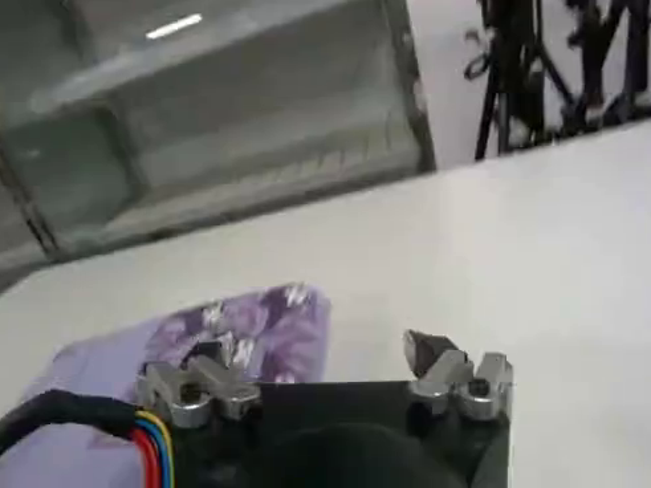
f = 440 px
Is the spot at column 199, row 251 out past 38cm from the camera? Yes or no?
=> yes
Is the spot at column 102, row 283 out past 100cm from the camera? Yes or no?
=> no
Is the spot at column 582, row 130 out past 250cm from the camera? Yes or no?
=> no
